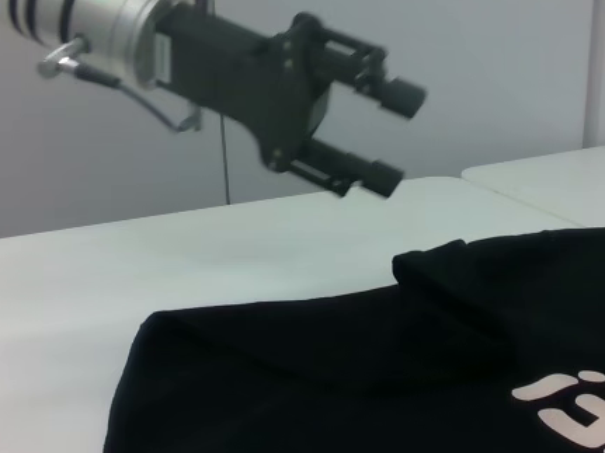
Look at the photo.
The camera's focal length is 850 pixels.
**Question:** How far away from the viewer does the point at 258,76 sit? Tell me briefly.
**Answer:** The depth is 412 millimeters.

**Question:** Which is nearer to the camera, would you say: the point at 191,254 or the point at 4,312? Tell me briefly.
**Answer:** I'd say the point at 4,312.

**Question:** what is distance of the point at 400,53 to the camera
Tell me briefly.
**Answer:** Depth: 860 millimeters.

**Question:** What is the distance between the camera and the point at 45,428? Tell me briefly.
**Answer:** It's about 424 millimeters away.

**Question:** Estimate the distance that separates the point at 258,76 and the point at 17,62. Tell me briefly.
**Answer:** My estimate is 442 millimeters.

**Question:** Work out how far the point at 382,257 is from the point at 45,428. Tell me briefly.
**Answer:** It comes to 292 millimeters.

